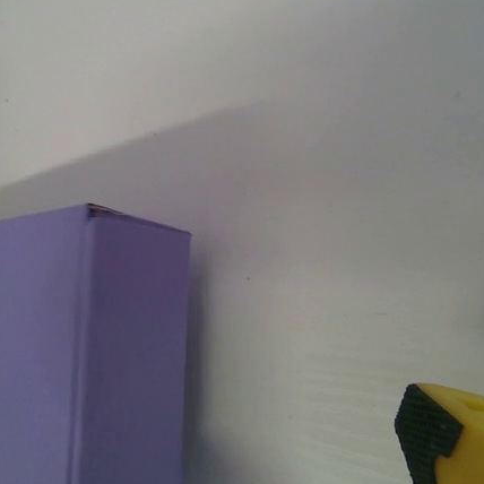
Determine how far the end effector tips are from the box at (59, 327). Measure in centimeters. No need to be exact.

5 centimetres.

